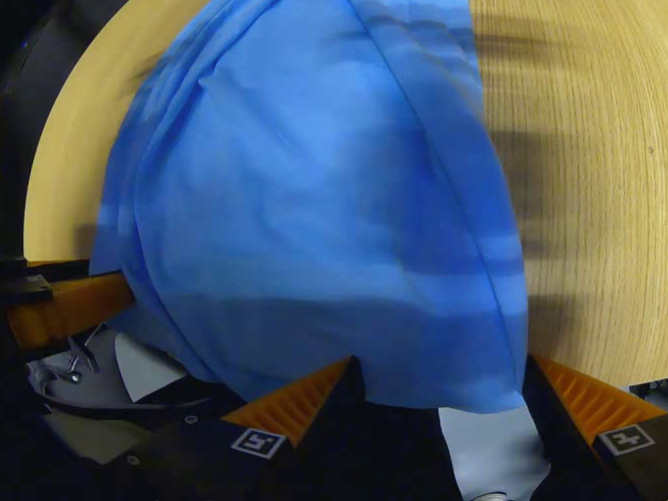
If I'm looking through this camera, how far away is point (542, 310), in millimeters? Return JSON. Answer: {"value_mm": 120}
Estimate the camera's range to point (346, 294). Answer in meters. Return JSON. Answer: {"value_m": 0.147}
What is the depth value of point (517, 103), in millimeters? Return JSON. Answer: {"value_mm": 124}
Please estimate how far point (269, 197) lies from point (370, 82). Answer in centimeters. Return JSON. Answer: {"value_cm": 8.3}
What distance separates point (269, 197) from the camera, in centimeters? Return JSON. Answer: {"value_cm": 16.3}
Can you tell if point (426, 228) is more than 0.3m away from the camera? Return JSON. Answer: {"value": false}
